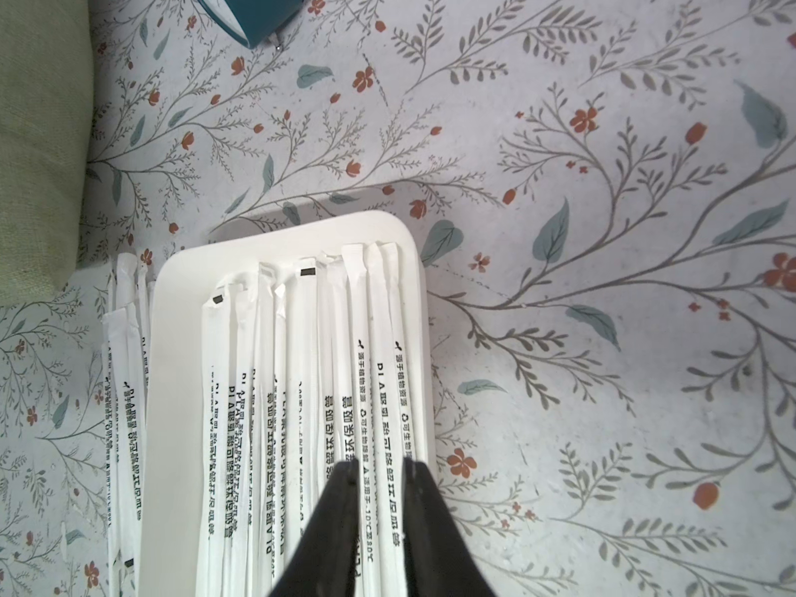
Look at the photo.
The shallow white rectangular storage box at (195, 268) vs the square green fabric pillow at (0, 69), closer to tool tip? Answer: The shallow white rectangular storage box
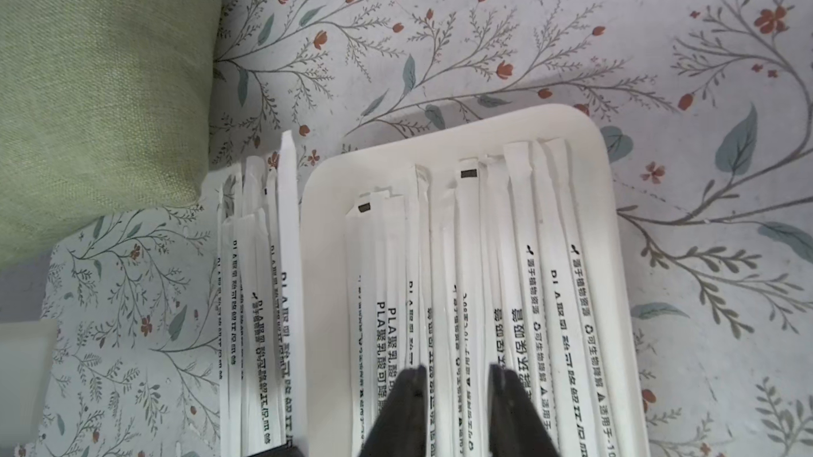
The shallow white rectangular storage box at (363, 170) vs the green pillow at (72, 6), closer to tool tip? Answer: The shallow white rectangular storage box
